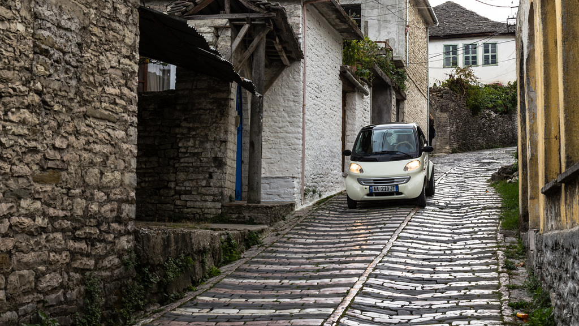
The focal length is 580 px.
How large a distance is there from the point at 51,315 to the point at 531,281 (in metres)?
5.03

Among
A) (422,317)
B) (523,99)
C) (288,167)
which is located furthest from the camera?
(288,167)

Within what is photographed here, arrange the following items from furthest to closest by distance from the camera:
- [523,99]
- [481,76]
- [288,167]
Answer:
[481,76] > [288,167] > [523,99]

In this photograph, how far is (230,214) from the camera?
425 inches

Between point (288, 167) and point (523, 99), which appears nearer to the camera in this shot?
point (523, 99)

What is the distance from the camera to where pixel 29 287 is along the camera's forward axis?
482 centimetres

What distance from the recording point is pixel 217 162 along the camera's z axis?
35.9ft

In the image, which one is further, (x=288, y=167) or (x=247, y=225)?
(x=288, y=167)

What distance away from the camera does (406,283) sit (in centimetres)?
702

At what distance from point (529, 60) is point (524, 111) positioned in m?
1.59

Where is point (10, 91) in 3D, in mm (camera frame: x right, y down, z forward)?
(-2275, -583, 4703)

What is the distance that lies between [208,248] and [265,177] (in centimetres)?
539

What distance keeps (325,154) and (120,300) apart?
1006 centimetres

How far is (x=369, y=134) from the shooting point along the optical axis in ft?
43.4

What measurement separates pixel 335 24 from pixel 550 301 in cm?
1162

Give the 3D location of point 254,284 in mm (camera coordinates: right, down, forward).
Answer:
(-442, 1542, 7336)

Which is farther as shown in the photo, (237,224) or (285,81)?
(285,81)

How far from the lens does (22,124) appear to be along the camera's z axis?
4.83 meters

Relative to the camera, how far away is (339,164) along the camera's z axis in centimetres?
1689

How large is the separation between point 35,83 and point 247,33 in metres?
7.03

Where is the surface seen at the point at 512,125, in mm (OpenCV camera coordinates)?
(12301, -2074, 31812)

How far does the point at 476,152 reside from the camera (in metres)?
27.9

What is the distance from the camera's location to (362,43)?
63.4ft
